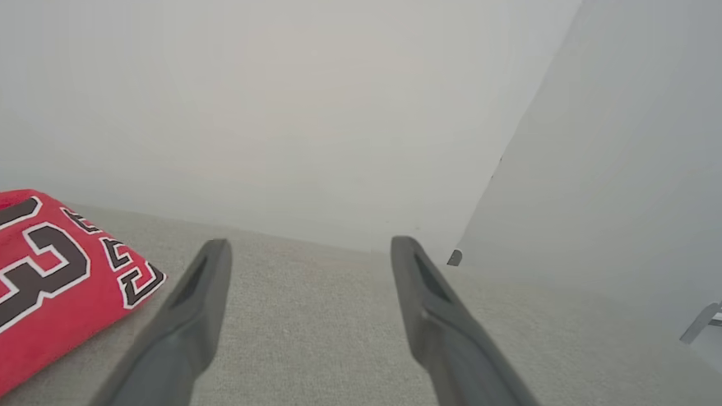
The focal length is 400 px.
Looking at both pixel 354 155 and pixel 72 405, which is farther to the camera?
pixel 354 155

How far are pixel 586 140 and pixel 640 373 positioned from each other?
571 millimetres

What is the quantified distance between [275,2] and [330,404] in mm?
462

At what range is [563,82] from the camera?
751mm

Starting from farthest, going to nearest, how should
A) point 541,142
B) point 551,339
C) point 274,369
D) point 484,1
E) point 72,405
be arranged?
point 541,142 > point 484,1 > point 551,339 > point 274,369 > point 72,405

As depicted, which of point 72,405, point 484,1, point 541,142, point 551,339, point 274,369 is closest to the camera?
point 72,405

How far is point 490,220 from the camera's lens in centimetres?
88.1

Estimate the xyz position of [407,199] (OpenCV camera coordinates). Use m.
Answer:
(0.080, -0.007, 0.722)

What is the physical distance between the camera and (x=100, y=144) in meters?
0.538

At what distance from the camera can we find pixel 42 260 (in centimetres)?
21.6

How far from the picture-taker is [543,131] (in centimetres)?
79.9

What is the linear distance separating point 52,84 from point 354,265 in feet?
1.522

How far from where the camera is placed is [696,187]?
1011 mm

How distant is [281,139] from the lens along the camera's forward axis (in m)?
0.604

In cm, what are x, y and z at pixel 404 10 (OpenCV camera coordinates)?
(6.1, -26.8, 55.2)

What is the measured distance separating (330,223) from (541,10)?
0.468m

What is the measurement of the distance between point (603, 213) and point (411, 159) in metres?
0.556

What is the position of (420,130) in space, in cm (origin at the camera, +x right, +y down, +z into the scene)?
(9.5, -11.8, 65.9)

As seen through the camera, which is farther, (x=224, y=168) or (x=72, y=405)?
(x=224, y=168)

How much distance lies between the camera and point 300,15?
515 millimetres

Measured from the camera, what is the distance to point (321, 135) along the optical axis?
61.9 cm

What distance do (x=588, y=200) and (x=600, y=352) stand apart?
625 millimetres

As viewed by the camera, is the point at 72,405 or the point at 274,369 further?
the point at 274,369
